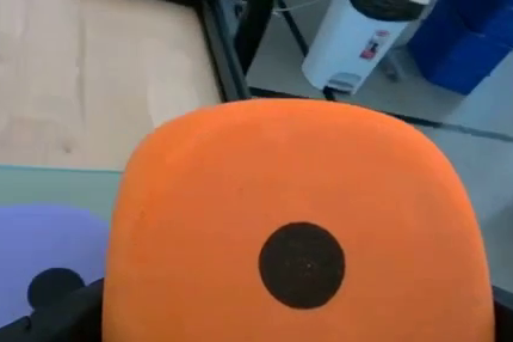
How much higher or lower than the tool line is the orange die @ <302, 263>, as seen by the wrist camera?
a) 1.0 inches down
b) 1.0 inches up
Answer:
b) 1.0 inches up
